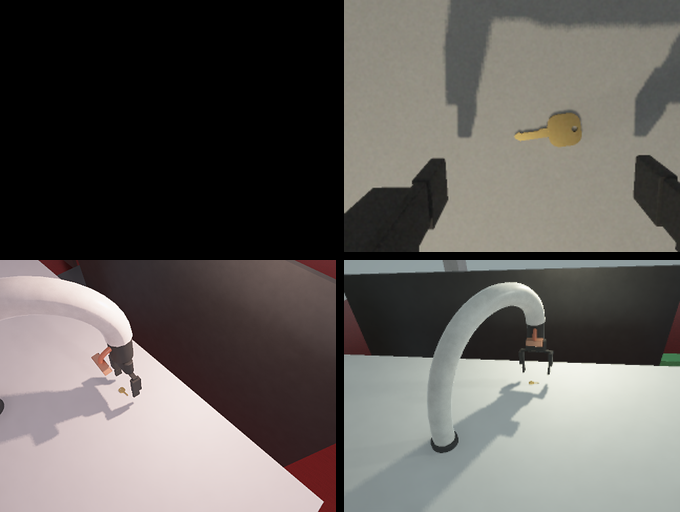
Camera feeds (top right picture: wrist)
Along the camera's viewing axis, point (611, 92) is 199 mm out.
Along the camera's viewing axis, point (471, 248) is 221 mm out.
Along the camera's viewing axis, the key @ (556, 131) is 201 mm out.
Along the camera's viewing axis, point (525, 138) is 203 mm out.
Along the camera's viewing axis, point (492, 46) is 197 mm out.
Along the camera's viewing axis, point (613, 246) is 217 mm out.
